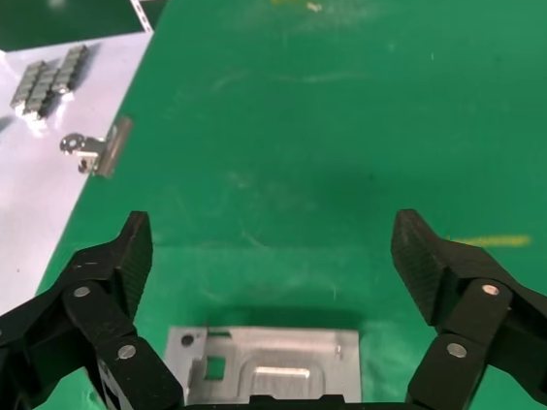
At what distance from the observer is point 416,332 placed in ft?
0.723

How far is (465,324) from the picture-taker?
0.100m

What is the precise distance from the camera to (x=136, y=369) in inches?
3.25

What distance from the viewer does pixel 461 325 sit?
0.099m

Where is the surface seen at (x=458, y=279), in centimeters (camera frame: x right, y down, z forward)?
(4.9, 2.0, 11.8)

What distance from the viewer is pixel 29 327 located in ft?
0.312

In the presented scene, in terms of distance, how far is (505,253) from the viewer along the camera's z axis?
0.237 m

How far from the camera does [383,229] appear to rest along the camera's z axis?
0.841 feet

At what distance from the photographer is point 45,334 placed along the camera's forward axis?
0.097m

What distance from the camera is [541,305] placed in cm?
11.0

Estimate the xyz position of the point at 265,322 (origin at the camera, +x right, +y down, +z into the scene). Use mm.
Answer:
(-5, 65, 232)
